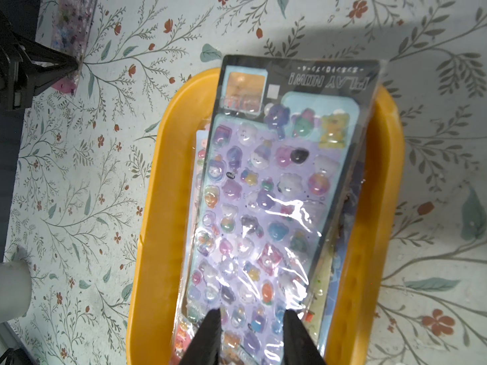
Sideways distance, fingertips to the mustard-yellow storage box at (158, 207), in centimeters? left: 7.7 cm
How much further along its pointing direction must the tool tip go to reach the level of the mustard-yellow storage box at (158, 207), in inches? approximately 3.7 in
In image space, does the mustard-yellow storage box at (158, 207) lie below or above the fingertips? above
